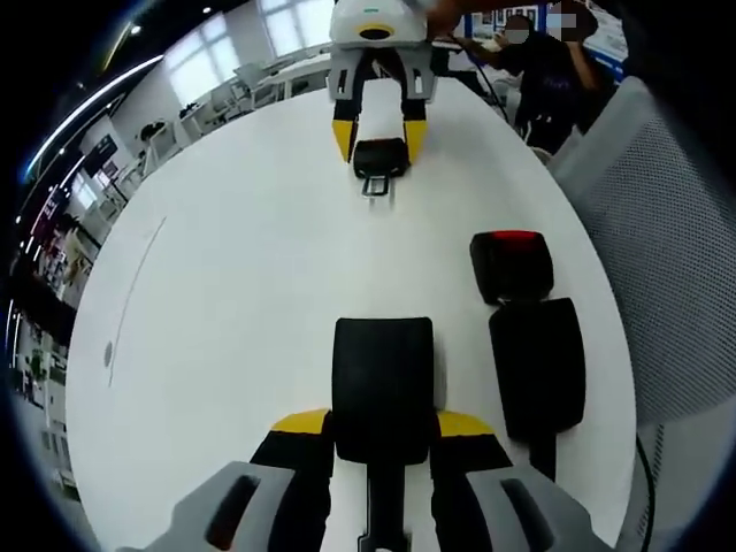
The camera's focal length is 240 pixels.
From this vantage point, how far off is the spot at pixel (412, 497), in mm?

around 107 mm

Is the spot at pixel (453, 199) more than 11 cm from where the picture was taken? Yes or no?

yes

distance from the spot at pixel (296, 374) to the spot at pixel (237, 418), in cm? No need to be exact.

around 6 cm

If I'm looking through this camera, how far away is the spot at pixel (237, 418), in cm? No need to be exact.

around 14 cm

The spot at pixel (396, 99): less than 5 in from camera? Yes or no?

no

